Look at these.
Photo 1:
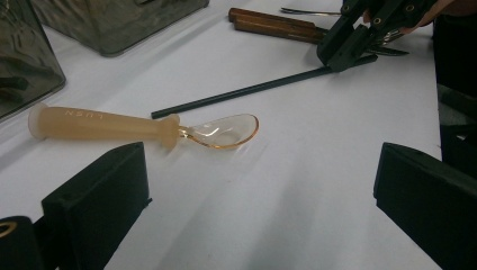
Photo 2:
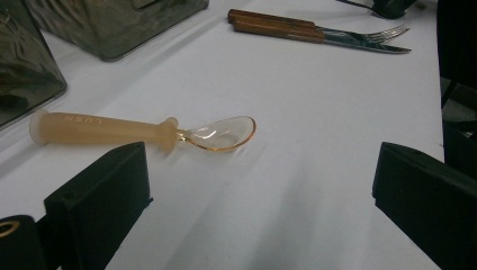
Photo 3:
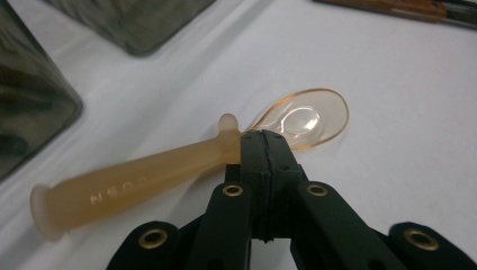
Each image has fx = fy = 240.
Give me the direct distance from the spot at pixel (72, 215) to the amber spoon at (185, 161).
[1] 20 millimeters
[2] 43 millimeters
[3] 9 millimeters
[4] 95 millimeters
[2]
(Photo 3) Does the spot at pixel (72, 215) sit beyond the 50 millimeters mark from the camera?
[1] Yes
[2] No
[1]
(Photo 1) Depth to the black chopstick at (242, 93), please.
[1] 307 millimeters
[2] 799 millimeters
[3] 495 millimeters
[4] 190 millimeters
[4]
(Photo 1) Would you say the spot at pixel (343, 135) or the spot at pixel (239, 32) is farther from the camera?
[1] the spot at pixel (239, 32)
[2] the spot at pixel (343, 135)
[1]
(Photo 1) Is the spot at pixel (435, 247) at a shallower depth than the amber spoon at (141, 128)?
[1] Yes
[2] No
[1]
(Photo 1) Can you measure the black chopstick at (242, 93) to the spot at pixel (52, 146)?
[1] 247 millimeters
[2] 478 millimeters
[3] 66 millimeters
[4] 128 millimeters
[4]
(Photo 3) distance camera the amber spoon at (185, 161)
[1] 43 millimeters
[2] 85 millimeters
[2]
